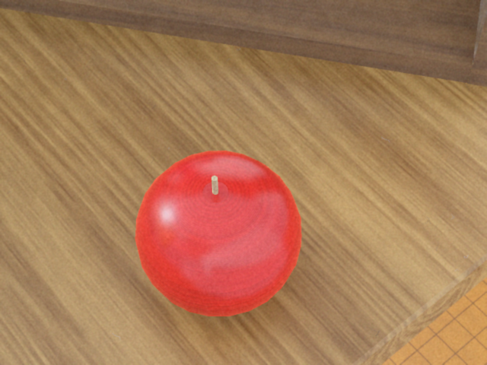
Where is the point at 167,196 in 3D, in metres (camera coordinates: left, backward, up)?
(0.032, -0.404, -0.006)

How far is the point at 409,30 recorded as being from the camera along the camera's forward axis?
20.26 inches

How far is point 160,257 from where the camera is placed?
0.400 meters

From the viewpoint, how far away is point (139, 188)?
48.0cm

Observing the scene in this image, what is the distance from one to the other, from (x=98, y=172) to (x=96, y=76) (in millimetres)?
62

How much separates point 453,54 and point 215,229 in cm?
18.6

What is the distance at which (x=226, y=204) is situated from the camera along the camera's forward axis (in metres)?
0.396

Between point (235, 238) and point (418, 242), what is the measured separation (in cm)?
11.0

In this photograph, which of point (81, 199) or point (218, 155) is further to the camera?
point (81, 199)

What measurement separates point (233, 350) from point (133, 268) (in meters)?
0.063

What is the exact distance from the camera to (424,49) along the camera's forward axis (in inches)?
19.98

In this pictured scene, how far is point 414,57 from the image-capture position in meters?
0.505

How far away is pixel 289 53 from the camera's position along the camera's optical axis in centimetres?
52.5

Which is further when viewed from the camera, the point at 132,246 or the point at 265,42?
the point at 265,42

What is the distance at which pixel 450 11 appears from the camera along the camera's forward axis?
1.710 ft

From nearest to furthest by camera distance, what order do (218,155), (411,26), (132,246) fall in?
1. (218,155)
2. (132,246)
3. (411,26)

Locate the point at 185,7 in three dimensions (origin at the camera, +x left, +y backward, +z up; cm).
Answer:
(3.2, -52.6, 9.4)

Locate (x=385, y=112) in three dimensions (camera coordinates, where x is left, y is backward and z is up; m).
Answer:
(-0.073, -0.503, 0.036)

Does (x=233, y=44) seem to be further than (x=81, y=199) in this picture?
Yes

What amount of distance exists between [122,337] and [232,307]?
0.196 ft

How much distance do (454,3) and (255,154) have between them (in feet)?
0.460

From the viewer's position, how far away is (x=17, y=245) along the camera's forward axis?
0.464m

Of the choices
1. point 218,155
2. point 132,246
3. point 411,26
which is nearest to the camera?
point 218,155
